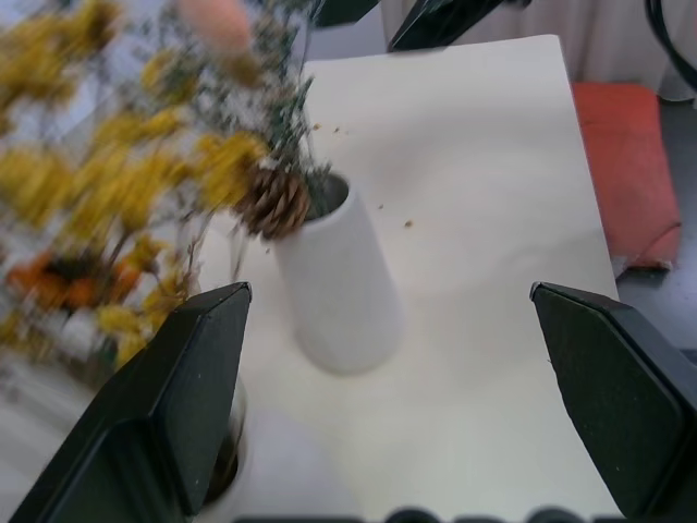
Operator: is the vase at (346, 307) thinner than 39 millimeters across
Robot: no
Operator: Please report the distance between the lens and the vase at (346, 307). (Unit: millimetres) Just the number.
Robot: 270
